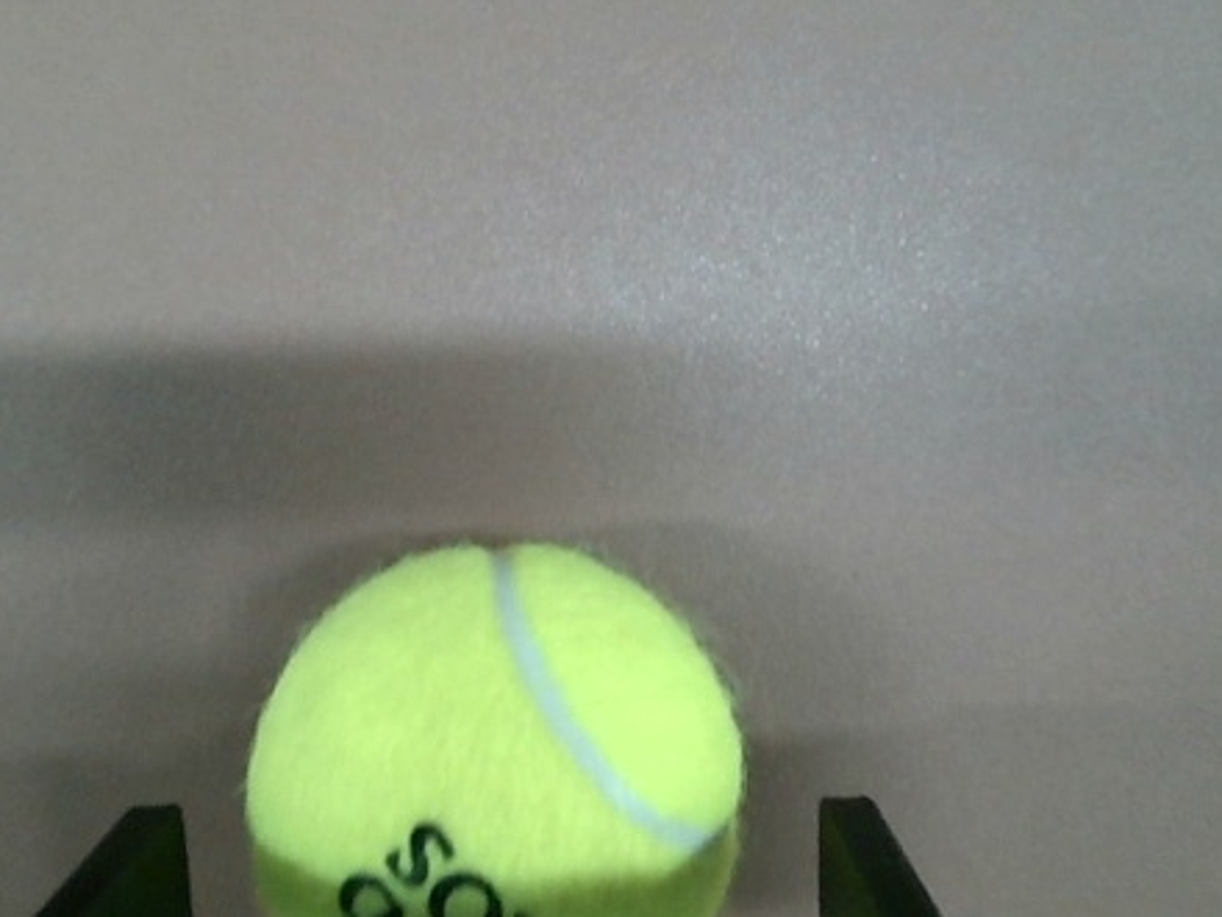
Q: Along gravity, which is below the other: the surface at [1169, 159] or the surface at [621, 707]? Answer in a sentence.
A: The surface at [1169, 159] is lower.
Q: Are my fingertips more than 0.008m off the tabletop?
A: Yes.
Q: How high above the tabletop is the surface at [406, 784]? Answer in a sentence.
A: It's 0.053m up.
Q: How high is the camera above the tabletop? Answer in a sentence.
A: The camera is at 0.180m.
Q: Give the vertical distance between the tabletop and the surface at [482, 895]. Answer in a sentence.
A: Its height is 0.057m.
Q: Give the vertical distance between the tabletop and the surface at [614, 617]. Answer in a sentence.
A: Its height is 0.035m.
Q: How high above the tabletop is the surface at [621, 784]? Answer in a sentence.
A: It's 0.051m up.
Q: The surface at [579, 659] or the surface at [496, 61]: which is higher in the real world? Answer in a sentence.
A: The surface at [579, 659] is higher.
